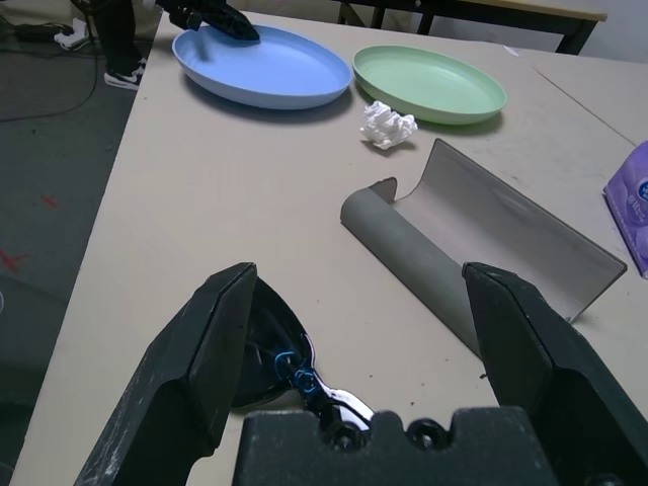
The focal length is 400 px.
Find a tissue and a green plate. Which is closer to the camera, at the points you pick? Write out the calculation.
Tissue: at (386, 127), depth ≈ 36.4 cm
Green plate: at (428, 85), depth ≈ 50.0 cm
Depths: 36.4 < 50.0
Answer: tissue
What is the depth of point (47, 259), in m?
1.118
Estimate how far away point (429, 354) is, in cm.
22.2
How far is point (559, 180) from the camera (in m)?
0.398
